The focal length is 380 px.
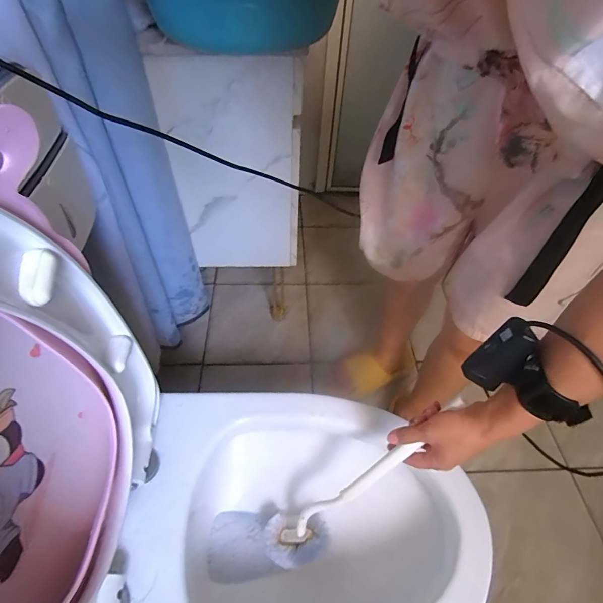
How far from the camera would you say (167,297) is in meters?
0.88

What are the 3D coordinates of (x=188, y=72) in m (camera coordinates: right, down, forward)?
(-0.186, -0.378, 0.625)

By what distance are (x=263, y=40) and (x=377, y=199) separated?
0.911 feet

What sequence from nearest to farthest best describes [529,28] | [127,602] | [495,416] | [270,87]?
1. [529,28]
2. [495,416]
3. [127,602]
4. [270,87]

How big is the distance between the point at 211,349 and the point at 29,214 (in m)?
0.83

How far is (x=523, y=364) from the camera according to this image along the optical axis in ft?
1.12

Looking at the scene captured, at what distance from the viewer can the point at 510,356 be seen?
34.0 centimetres

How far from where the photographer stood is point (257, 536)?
0.62m

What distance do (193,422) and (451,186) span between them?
0.49m

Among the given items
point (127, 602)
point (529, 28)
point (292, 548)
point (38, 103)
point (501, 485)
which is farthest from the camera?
point (501, 485)

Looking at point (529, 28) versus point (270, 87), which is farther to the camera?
point (270, 87)

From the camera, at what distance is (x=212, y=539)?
0.61 m

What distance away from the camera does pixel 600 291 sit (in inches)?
11.42

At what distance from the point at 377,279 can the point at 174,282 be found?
0.65 m

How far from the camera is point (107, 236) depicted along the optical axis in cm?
64.8

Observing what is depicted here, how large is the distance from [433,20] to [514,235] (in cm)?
31.5

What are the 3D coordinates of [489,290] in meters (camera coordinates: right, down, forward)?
(0.271, -0.016, 0.545)

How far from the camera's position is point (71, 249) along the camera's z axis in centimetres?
34.0

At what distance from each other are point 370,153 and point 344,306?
2.134 feet

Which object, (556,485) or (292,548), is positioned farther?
(556,485)

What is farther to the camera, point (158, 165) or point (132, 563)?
point (158, 165)

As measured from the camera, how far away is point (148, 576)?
1.441ft

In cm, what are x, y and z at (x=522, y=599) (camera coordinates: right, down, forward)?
(43.3, 58.4, 74.1)
